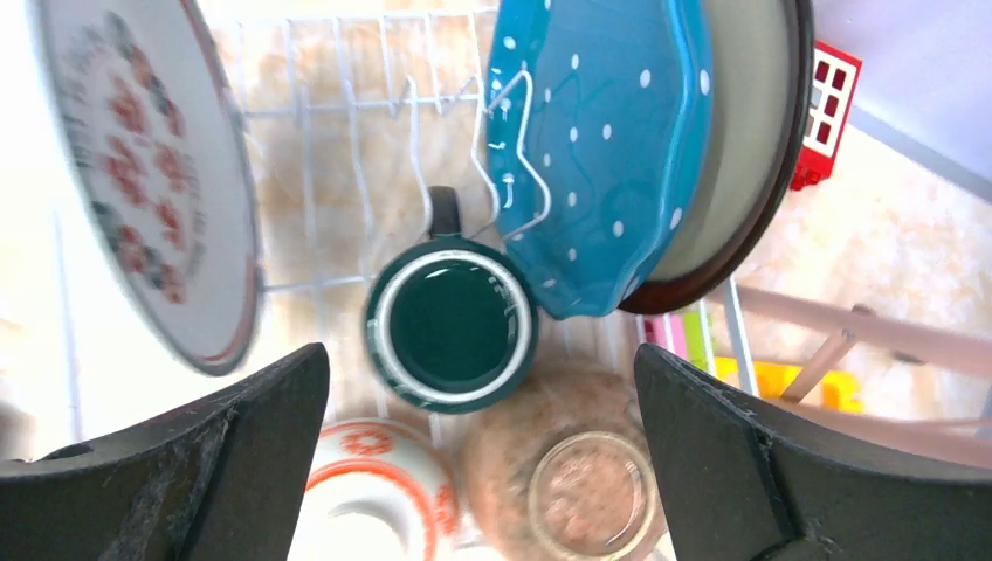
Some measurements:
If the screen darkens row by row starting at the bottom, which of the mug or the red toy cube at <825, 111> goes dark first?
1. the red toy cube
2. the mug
2.
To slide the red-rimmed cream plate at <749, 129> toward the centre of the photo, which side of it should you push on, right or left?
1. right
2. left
1.
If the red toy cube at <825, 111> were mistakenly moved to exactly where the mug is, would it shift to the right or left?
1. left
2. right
1.
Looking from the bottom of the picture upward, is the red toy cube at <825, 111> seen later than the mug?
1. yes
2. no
1.
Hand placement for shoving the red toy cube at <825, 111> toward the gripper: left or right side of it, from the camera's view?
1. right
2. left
1.
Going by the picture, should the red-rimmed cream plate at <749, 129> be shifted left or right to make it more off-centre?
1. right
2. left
1.
